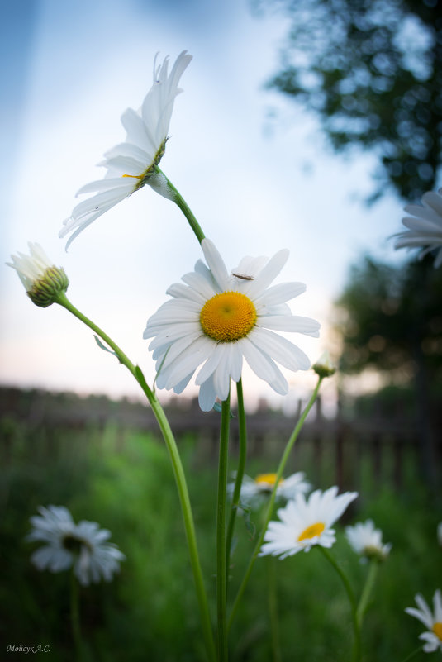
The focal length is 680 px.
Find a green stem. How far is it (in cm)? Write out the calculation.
Position in the image: (221, 534)
Edges: (221, 660), (229, 395)
Size in pixels = sqrt((229 - 221)^2 + (660 - 395)^2) = 265 px
Real size: about 8.0 cm
Depth = focal length * real size / size in pixels = 680 * 8.0 / 265 = 20.5 cm
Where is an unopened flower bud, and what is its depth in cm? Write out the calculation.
Position in the image: (40, 276)
Edges: (22, 253), (55, 300)
Size in pixels = sqrt((55 - 22)^2 + (300 - 253)^2) = 57 px
Real size: about 1.8 cm
Depth = focal length * real size / size in pixels = 680 * 1.8 / 57 = 21.5 cm
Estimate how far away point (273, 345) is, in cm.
20.9
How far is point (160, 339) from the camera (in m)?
0.211
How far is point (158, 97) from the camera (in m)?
0.204
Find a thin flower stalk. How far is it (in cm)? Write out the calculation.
Position in the image: (273, 498)
Edges: (228, 627), (320, 377)
Size in pixels = sqrt((320 - 228)^2 + (627 - 377)^2) = 266 px
Real size: about 8.8 cm
Depth = focal length * real size / size in pixels = 680 * 8.8 / 266 = 22.5 cm
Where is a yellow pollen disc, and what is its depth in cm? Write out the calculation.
Position in the image: (228, 316)
Edges: (201, 325), (255, 308)
Size in pixels = sqrt((255 - 201)^2 + (325 - 308)^2) = 57 px
Real size: about 1.7 cm
Depth = focal length * real size / size in pixels = 680 * 1.7 / 57 = 20.3 cm
